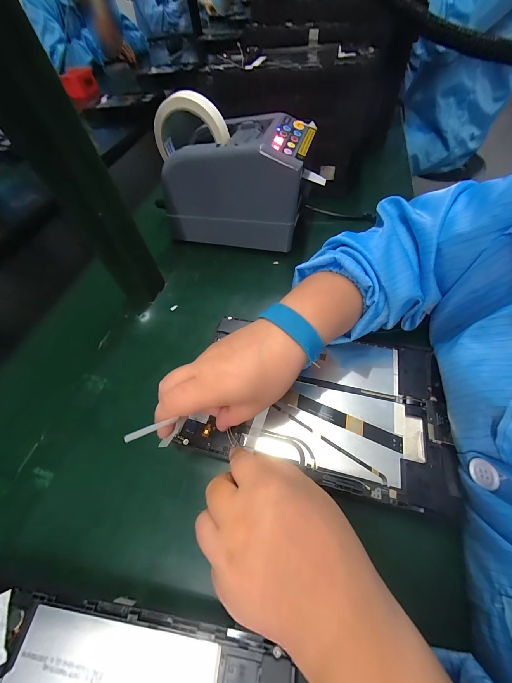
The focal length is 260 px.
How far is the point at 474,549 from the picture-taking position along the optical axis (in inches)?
6.66

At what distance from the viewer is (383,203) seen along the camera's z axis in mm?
262

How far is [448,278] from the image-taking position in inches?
8.96

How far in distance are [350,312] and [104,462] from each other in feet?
0.871

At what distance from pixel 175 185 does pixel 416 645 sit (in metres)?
0.454

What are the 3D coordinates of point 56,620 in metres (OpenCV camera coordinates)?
(-0.131, 0.183, 0.169)

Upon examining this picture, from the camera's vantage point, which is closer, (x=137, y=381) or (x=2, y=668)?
(x=2, y=668)

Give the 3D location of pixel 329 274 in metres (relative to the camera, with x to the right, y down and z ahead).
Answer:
(0.067, -0.061, 0.234)

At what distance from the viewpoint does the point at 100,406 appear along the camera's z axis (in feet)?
0.909

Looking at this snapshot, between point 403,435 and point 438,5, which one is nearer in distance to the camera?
point 403,435

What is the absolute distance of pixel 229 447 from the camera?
9.00 inches

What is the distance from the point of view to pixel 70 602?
0.577ft

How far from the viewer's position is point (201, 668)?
0.153 metres

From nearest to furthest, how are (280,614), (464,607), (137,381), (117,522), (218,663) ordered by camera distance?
(280,614)
(218,663)
(464,607)
(117,522)
(137,381)

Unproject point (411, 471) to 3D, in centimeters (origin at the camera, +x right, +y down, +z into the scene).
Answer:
(12.4, 10.3, 20.6)

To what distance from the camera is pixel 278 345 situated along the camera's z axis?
0.194m

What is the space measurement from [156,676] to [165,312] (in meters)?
0.308

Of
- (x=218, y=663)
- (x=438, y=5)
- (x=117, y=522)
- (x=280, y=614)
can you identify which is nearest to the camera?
(x=280, y=614)

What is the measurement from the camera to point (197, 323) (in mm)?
331

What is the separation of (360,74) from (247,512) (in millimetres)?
540

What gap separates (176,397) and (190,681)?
0.163 meters

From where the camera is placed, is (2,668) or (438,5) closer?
(2,668)

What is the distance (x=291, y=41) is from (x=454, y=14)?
82.7 cm
